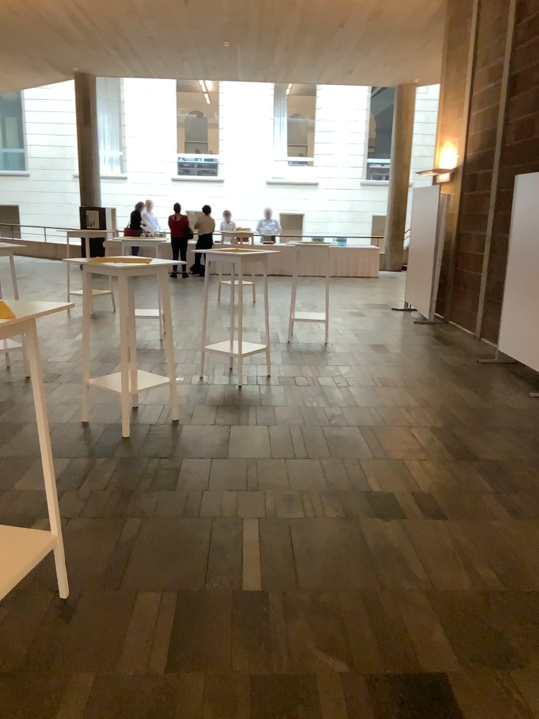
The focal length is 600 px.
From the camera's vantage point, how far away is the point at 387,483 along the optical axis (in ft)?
11.5

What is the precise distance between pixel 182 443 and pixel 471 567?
2021mm

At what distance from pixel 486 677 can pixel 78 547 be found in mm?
1783

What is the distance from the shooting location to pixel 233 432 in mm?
4211

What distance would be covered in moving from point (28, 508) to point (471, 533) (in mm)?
2257

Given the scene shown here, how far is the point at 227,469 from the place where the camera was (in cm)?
363

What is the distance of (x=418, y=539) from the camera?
9.49ft

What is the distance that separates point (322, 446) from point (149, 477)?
119 centimetres

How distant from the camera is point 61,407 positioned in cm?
467

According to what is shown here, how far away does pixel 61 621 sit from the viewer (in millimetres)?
2264

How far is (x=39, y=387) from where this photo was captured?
2.12m

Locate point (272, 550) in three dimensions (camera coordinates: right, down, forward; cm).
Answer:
(1, 89, 276)

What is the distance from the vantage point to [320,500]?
3.27 meters

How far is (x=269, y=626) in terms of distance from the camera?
2258 millimetres

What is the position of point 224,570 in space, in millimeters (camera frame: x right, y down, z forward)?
(-201, 928, 2607)

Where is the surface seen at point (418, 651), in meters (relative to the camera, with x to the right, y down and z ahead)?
(0.53, 1.06, 2.15)

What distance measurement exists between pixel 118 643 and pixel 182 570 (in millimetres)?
492
